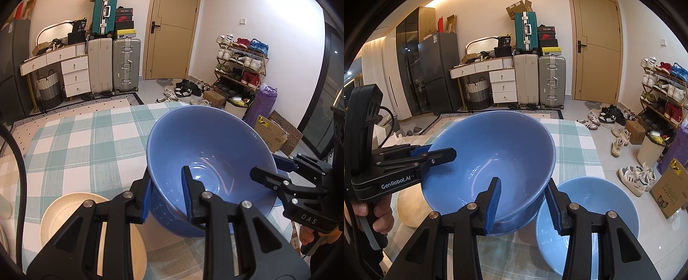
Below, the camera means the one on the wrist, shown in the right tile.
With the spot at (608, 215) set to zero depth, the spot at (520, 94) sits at 188.1 cm.
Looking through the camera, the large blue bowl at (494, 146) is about 23.7 cm away.
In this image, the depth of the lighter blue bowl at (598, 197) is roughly 23.4 cm.
